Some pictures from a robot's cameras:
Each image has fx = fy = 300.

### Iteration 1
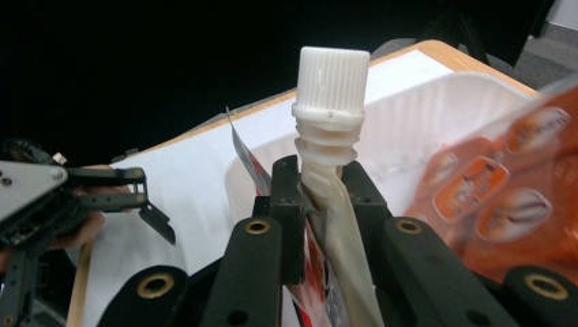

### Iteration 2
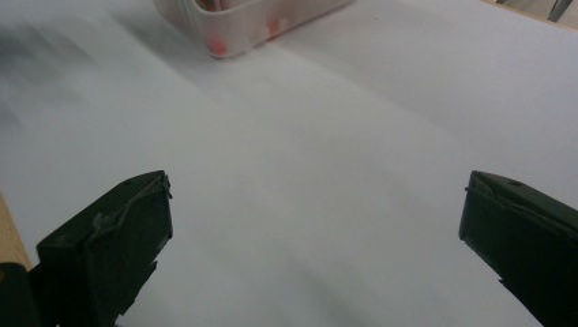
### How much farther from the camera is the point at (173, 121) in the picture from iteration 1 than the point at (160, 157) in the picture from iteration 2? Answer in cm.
84 centimeters

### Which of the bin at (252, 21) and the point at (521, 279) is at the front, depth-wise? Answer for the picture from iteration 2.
the point at (521, 279)

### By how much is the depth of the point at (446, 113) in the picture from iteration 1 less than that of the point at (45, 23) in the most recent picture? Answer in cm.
4 centimeters

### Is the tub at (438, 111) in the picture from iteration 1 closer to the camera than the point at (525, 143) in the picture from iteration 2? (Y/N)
N

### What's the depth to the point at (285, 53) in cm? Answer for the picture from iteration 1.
about 114 centimeters

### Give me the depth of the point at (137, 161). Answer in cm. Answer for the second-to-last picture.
about 41 centimeters

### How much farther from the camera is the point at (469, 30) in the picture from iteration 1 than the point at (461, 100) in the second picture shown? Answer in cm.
94 centimeters

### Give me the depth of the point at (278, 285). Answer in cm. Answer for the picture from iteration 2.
about 16 centimeters

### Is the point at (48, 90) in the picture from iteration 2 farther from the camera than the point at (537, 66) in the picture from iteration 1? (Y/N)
N

